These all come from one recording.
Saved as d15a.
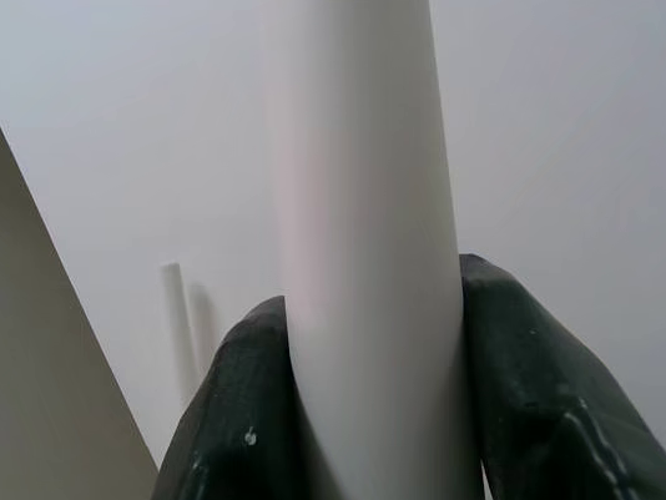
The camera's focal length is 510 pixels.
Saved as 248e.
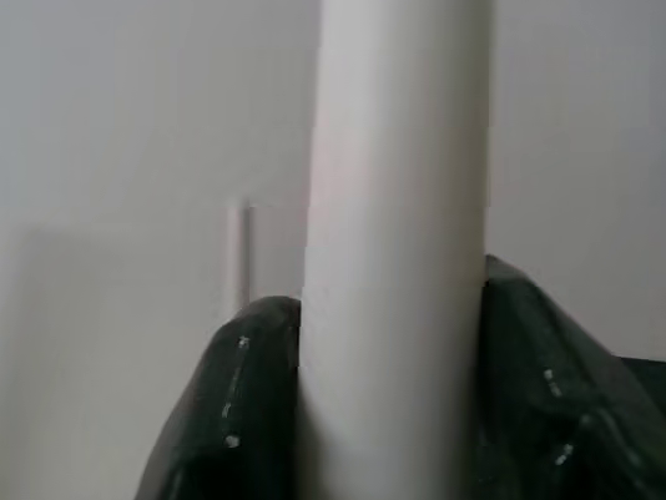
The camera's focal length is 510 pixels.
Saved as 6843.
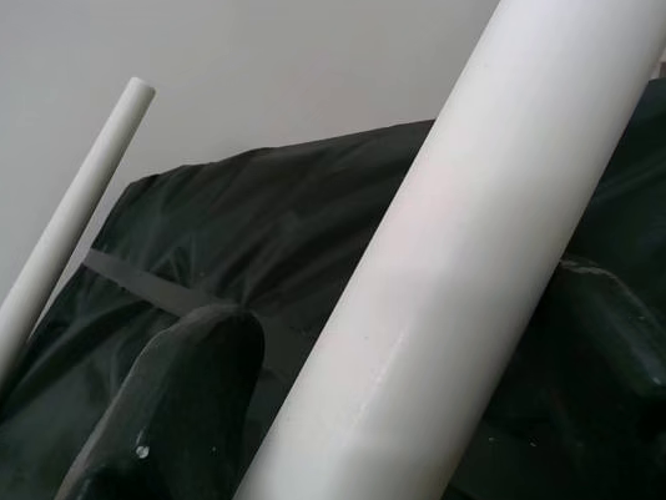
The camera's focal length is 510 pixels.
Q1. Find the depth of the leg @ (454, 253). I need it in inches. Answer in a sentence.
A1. As far as I can tell, the leg @ (454, 253) is 3 inches from the camera.

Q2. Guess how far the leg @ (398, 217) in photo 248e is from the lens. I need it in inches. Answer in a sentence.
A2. The leg @ (398, 217) in photo 248e has a depth from the camera of 3 inches.

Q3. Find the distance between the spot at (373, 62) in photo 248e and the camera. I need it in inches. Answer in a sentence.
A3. Seen from the camera, the spot at (373, 62) in photo 248e lies at a depth of 3 inches.

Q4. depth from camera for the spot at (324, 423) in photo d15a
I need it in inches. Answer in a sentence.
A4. The estimated depth of the spot at (324, 423) in photo d15a from the camera is 3 inches.

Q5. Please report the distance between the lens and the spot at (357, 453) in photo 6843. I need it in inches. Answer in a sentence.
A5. The range from the camera to the spot at (357, 453) in photo 6843 is 3 inches.

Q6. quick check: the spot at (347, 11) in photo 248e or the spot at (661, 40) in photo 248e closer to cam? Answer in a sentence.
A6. From the camera's viewpoint, the closer of the spot at (347, 11) in photo 248e and the spot at (661, 40) in photo 248e is the spot at (347, 11) in photo 248e.

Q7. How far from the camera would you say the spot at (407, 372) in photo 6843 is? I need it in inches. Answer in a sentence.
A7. From the lens, the spot at (407, 372) in photo 6843 is about 3 inches away.

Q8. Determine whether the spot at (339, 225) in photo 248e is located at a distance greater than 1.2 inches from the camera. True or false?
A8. true

